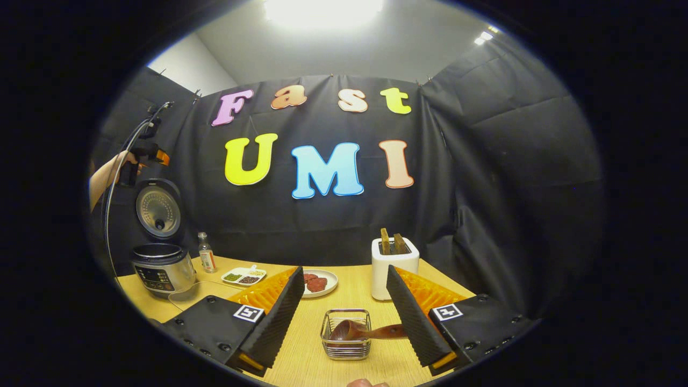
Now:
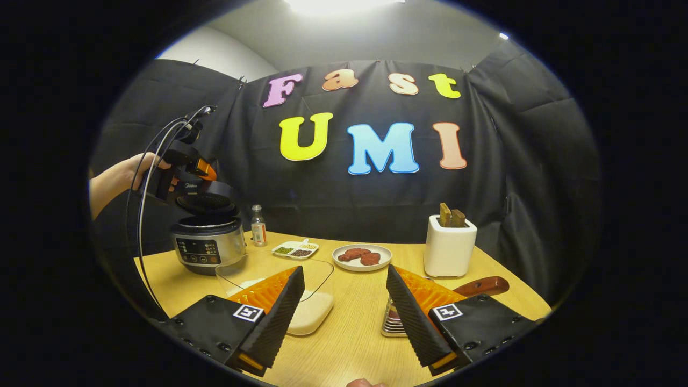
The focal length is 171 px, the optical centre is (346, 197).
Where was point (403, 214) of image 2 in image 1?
[350, 237]
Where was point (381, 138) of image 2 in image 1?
[325, 160]
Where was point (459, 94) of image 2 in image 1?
[409, 109]
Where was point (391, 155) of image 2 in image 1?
[335, 177]
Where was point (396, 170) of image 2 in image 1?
[341, 192]
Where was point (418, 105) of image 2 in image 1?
[366, 123]
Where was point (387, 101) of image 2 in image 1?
[334, 120]
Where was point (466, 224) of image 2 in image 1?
[408, 250]
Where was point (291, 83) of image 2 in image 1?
[241, 99]
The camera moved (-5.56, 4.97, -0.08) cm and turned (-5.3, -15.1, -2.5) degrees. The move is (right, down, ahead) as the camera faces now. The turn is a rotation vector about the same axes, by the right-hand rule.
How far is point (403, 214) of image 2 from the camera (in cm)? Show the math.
In image 1: (350, 237)
Lens distortion: small
With the camera's turn undone = (350, 237) rotated by (5.3, 15.1, 2.5) degrees = (395, 223)
Shift in y = 223 - 214 = 9 px, too small to triangulate
Estimated depth ≈ 78.9 cm
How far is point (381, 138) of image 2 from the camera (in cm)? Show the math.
In image 1: (325, 160)
Lens distortion: too large to triangulate
Estimated depth ≈ 80.9 cm
